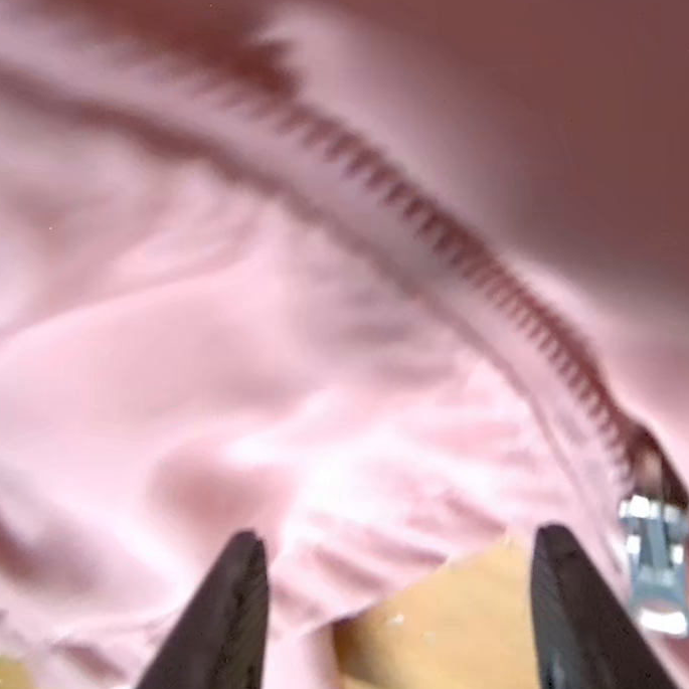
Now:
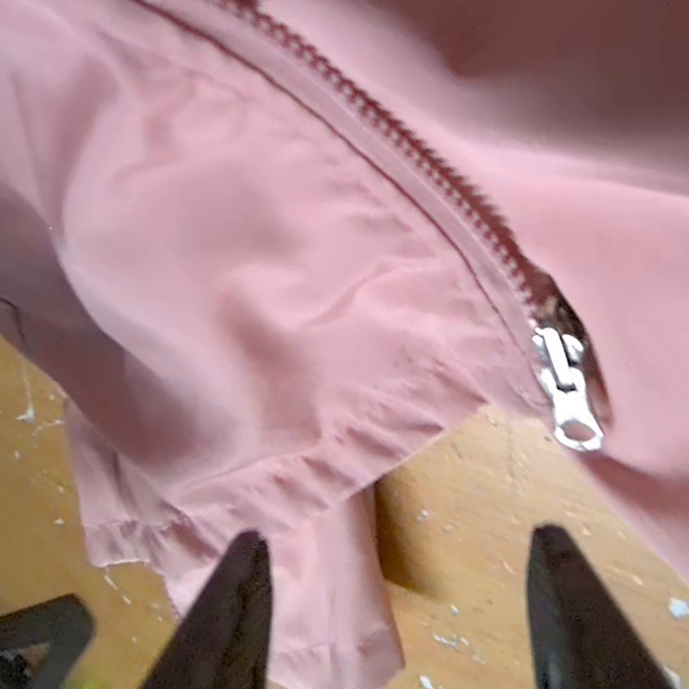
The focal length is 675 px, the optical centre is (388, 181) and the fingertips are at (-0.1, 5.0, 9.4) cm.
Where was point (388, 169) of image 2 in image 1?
[459, 310]
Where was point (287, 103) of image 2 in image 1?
[321, 233]
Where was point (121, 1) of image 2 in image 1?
[29, 113]
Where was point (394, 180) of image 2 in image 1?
[464, 322]
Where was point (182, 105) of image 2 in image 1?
[137, 242]
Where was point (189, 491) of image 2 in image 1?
[87, 627]
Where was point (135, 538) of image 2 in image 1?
[3, 631]
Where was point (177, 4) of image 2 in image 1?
[143, 103]
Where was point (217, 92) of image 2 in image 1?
[202, 224]
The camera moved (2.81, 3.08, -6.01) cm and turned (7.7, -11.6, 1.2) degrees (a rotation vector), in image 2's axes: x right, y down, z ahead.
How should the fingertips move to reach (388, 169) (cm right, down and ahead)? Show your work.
In image 1: (459, 310)
Lens distortion: small
Without the rotation = (459, 310) rotated by (-7.7, 11.6, -1.2) degrees = (612, 412)
Disparity in y = 412 - 169 = 243 px
Pixels from centre = 412 - 181 = 231 px
Depth = (focal length * move down - pixels from centre * move ahead) / disparity = (675 * 3.08 - 231 * (-6.01)) / 243 = (2079 - (-1388.31)) / 243 = 3467.31 / 243 = 14.3 cm
Right of the camera = (x - centre x) * depth / focal length = (388 - 388) * 14.3 / 675 = 0.0 cm
Down from the camera = (y - centre y) * depth / focal length = (169 - 181) * 14.3 / 675 = -0.3 cm
From the fingertips = (right, down, depth) - fingertips = (0.0, -0.3, 14.3) - (-0.1, 5.0, 9.4) = (0.1, -5.3, 4.9) cm
Between the fingers? no
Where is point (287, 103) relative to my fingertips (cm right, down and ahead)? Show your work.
In image 1: (321, 233)
Lens distortion: small
Without the rotation = (321, 233) rotated by (-7.7, 11.6, -1.2) degrees = (460, 326)
Disparity in y = 326 - 103 = 223 px
Pixels from centre = 326 - 181 = 145 px
Depth = (focal length * move down - pixels from centre * move ahead) / disparity = (675 * 3.08 - 145 * (-6.01)) / 223 = (2079 - (-871.45)) / 223 = 2950.45 / 223 = 13.2 cm
Right of the camera = (x - centre x) * depth / focal length = (287 - 388) * 13.2 / 675 = -2.0 cm
Down from the camera = (y - centre y) * depth / focal length = (103 - 181) * 13.2 / 675 = -1.5 cm
From the fingertips = (right, down, depth) - fingertips = (-2.0, -1.5, 13.2) - (-0.1, 5.0, 9.4) = (-1.9, -6.5, 3.8) cm
Between the fingers? no
